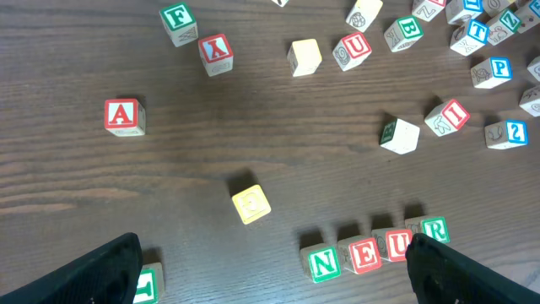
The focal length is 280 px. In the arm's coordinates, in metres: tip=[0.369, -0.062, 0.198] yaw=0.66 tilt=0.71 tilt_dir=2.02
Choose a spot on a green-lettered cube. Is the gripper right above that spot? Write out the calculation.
Green-lettered cube: pixel (177, 16)
Where the gripper would land: (236, 228)
Gap right in the image ~ -0.074 m
Gap up in the image ~ 0.222 m
Image right, in the arm's axes = (cos(yaw), sin(yaw)) = (cos(0.66), sin(0.66)) = (0.790, 0.613)
Image up, in the arm's axes = (-sin(yaw), cos(yaw)) = (-0.613, 0.790)
Move = gap right * image right + gap up * image up = -0.074 * (0.790, 0.613) + 0.222 * (-0.613, 0.790) = (-0.195, 0.130) m
Target = tip + move = (0.369, -0.062) + (-0.195, 0.130) = (0.174, 0.068) m
Length of the move = sqrt((-0.195)**2 + 0.130**2) = 0.234 m
Lined up (within 0.02 m)? 0.234 >= 0.02, so no
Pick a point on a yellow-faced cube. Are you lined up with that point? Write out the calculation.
Yellow-faced cube: pixel (251, 205)
Where the gripper would land: (236, 228)
Gap right in the image ~ 0.013 m
Gap up in the image ~ 0.023 m
Image right, in the arm's axes = (cos(yaw), sin(yaw)) = (cos(0.66), sin(0.66)) = (0.790, 0.613)
Image up, in the arm's axes = (-sin(yaw), cos(yaw)) = (-0.613, 0.790)
Move = gap right * image right + gap up * image up = 0.013 * (0.790, 0.613) + 0.023 * (-0.613, 0.790) = (-0.004, 0.026) m
Target = tip + move = (0.369, -0.062) + (-0.004, 0.026) = (0.365, -0.036) m
Length of the move = sqrt((-0.004)**2 + 0.026**2) = 0.026 m
Lined up (within 0.02 m)? 0.026 >= 0.02, so no
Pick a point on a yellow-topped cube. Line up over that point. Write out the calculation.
Yellow-topped cube: pixel (305, 57)
Where the gripper would land: (236, 228)
Gap right in the image ~ 0.068 m
Gap up in the image ~ 0.187 m
Image right, in the arm's axes = (cos(yaw), sin(yaw)) = (cos(0.66), sin(0.66)) = (0.790, 0.613)
Image up, in the arm's axes = (-sin(yaw), cos(yaw)) = (-0.613, 0.790)
Move = gap right * image right + gap up * image up = 0.068 * (0.790, 0.613) + 0.187 * (-0.613, 0.790) = (-0.061, 0.189) m
Target = tip + move = (0.369, -0.062) + (-0.061, 0.189) = (0.308, 0.127) m
Length of the move = sqrt((-0.061)**2 + 0.189**2) = 0.199 m
Already lined up (within 0.02 m)? 0.199 >= 0.02, so no
